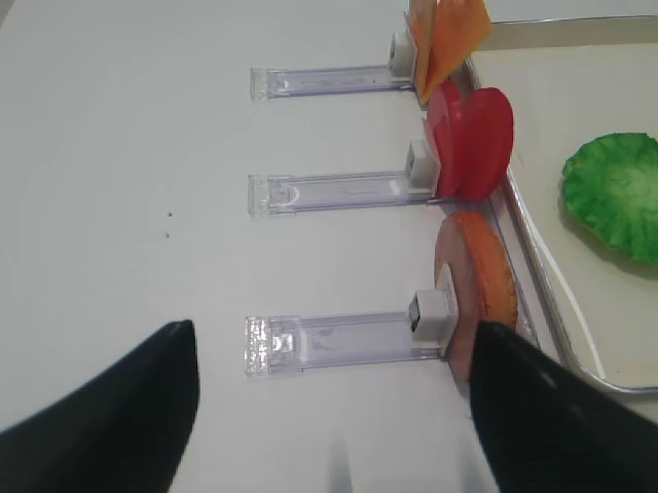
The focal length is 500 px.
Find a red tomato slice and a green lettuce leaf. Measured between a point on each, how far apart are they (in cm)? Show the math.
Red tomato slice: at (487, 113), depth ≈ 35.0 cm
Green lettuce leaf: at (611, 175), depth ≈ 38.6 cm
Gap across the image ≈ 11.2 cm
Depth gap = 38.6 − 35.0 = 3.6 cm
Distance = √(gap across the image² + depth gap²) = √(11.2² + 3.6²) = 11.8 cm
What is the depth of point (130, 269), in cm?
36.8
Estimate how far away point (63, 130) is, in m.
0.453
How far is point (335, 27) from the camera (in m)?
0.537
